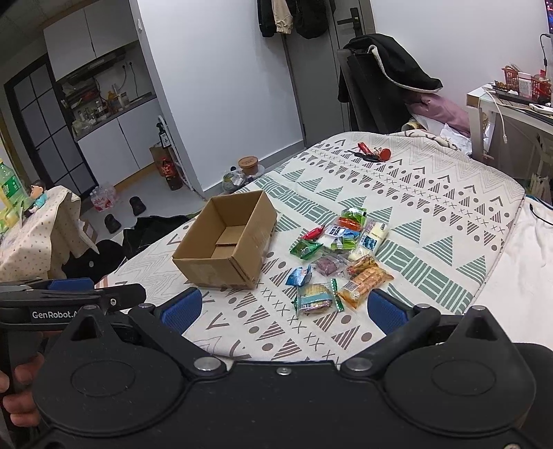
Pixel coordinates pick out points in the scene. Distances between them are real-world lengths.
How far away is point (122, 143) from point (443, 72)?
2.643 meters

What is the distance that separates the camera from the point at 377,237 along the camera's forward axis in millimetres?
466

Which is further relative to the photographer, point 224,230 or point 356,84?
point 356,84

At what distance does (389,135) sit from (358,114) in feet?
0.634

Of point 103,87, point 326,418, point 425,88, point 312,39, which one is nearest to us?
point 326,418

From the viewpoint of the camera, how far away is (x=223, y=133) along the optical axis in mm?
1559

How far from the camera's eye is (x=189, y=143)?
1.454m

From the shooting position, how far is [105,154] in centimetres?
202.9

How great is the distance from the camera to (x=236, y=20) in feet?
3.979

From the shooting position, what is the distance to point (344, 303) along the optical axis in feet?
1.291

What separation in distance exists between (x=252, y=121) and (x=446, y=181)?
137.8cm

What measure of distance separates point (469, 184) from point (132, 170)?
2.736 m

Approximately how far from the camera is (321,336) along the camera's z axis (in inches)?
14.07

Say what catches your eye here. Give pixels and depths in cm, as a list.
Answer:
- open cardboard box [225, 245]: 59.1 cm
- orange pack [365, 280]: 39.3 cm
- blue cracker pack [315, 299]: 38.8 cm

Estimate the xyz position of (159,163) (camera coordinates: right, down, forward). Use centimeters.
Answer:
(-111.0, -57.0, 206.6)

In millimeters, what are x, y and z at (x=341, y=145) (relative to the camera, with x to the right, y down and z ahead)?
(200, -282, 847)

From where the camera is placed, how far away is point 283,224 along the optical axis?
60.7 cm

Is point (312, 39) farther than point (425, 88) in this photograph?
Yes
